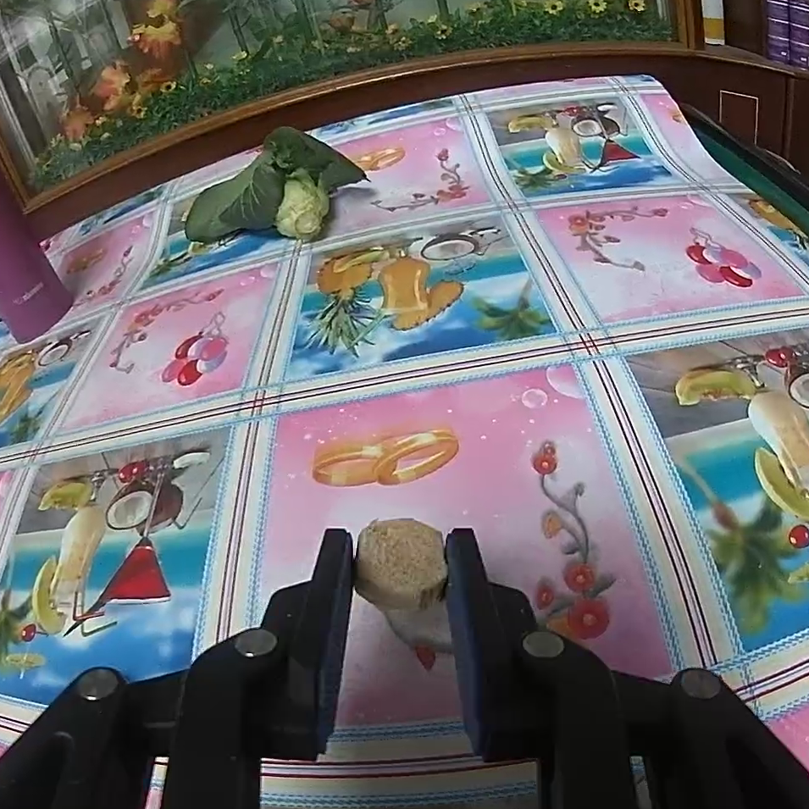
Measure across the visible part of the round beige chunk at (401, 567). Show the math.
Actual size: about 2.2 cm
Edges: (401, 518), (401, 609)
Size in the image = 609 - 518 = 91 px
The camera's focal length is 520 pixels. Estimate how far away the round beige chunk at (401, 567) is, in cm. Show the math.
Depth = focal length * actual size / size in the image = 520 * 2.2 / 91 = 12.6 cm
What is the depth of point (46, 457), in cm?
24.1
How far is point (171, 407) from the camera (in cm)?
24.3
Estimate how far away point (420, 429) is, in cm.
19.8
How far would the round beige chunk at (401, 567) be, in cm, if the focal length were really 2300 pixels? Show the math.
Depth = focal length * actual size / size in the image = 2300 * 2.2 / 91 = 55.6 cm
